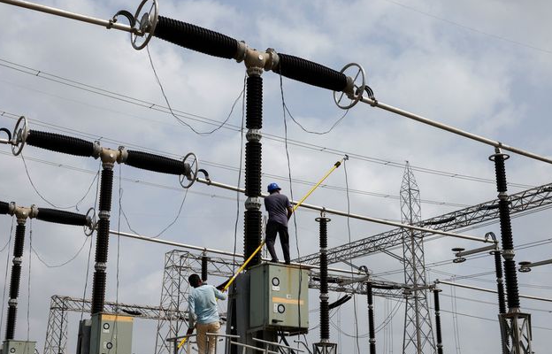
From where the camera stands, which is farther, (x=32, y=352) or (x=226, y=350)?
(x=32, y=352)

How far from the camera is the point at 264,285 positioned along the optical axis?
11510 millimetres

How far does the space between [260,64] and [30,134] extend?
924cm

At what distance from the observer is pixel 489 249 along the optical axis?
35.4 m

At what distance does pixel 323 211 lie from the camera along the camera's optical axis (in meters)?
26.2

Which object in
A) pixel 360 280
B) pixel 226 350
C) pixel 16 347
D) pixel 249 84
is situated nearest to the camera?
pixel 226 350

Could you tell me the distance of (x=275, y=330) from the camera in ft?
38.4

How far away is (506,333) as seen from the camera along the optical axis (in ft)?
73.5

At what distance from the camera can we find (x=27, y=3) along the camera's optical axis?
1301cm

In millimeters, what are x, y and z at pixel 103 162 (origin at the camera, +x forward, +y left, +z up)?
(21116, 5073, 428)

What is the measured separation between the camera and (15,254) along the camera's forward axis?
2594 centimetres

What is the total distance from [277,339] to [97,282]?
9.92m

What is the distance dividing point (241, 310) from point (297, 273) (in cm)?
111

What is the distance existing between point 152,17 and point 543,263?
3219 cm

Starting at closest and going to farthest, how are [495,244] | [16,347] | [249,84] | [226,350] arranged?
[226,350]
[249,84]
[16,347]
[495,244]

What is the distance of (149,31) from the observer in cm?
1276

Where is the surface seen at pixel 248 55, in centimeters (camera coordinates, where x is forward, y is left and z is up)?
(1345, 52, 226)

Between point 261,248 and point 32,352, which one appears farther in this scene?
point 32,352

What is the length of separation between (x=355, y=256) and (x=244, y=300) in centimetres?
3656

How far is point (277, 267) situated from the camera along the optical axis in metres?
11.6

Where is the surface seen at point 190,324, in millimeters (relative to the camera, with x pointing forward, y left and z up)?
(11654, 1378, -2377)

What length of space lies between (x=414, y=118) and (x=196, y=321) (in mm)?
8570
